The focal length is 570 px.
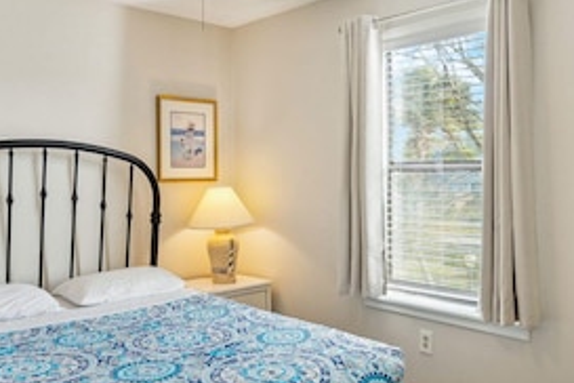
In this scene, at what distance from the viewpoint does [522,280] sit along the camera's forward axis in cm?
266

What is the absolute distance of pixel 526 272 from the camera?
2.65m

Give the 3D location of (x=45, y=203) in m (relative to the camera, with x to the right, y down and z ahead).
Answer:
(-1.51, 0.07, 3.54)

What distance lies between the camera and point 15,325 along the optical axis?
2763 mm

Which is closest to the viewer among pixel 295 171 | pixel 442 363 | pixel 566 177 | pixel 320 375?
pixel 320 375

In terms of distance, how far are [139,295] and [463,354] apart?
1843mm

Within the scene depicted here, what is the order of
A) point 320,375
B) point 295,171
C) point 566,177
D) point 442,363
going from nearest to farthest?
point 320,375 → point 566,177 → point 442,363 → point 295,171

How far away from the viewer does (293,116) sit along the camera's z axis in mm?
3973

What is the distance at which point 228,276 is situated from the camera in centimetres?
406

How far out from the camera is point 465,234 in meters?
3.11

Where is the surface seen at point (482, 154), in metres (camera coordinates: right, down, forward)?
(1.00, -0.19, 2.94)

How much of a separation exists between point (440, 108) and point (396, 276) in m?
1.04

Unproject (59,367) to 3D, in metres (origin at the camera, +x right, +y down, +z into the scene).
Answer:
(-0.86, 0.66, 2.17)

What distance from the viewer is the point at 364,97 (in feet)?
11.1

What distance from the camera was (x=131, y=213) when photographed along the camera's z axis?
12.8 feet

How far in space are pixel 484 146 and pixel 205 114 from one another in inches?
87.3

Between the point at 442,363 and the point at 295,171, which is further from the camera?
the point at 295,171

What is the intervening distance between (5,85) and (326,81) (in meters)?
1.98

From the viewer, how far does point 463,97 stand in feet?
10.1

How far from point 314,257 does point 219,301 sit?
0.89 meters

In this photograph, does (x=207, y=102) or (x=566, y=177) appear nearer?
(x=566, y=177)

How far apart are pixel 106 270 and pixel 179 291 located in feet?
2.08

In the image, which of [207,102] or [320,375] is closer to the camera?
[320,375]
